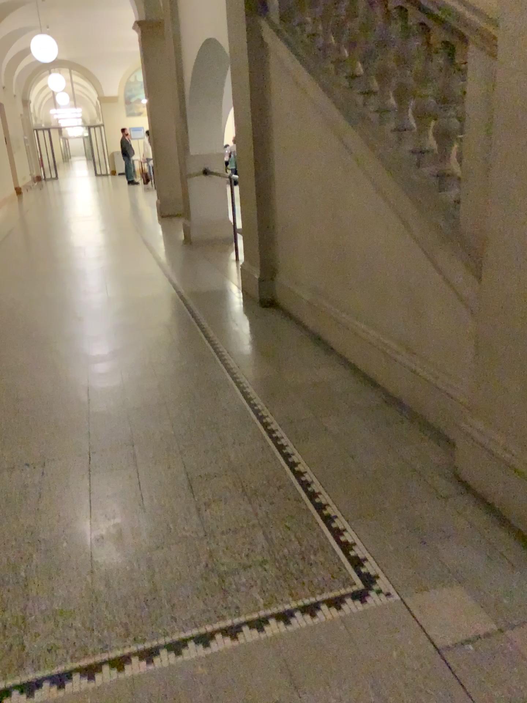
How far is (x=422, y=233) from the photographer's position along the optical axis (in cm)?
259

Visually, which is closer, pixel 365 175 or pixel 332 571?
pixel 332 571

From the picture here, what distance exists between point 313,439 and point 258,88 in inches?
124

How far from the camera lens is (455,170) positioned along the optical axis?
96.4 inches

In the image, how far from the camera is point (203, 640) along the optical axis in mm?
1665

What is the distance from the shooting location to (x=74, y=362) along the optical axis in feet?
13.0

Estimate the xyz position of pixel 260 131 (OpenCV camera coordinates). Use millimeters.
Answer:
(-13, -1732, 4750)

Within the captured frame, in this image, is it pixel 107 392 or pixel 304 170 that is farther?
pixel 304 170

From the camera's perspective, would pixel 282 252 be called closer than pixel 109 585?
No

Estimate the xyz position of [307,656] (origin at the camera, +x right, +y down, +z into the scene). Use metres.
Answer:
(0.12, 0.86, 1.59)

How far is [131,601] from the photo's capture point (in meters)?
1.83

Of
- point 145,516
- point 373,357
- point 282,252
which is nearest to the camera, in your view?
point 145,516

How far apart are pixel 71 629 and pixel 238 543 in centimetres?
60

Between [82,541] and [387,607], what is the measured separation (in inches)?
43.6

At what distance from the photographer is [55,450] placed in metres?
2.80

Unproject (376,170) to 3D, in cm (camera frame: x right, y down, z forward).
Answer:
(56, -86, 289)

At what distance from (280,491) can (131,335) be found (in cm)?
243

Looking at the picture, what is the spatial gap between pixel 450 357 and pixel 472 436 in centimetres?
38

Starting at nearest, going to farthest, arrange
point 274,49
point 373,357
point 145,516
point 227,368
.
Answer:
point 145,516 → point 373,357 → point 227,368 → point 274,49

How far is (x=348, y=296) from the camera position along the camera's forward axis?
11.4 feet

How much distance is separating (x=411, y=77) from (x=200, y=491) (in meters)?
2.11

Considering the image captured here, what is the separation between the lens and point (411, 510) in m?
2.17

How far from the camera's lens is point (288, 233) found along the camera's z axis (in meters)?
4.43
